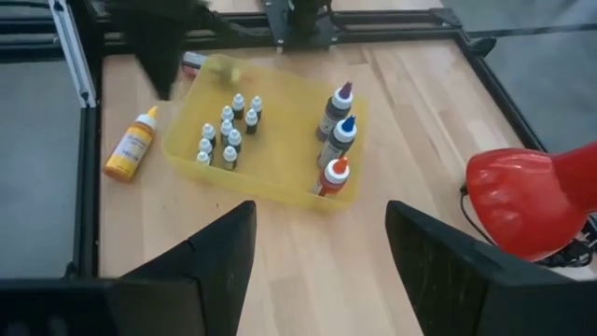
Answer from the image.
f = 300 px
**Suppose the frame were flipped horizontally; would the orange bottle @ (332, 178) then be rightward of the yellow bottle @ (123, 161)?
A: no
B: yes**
A

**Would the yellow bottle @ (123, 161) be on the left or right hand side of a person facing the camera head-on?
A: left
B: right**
B

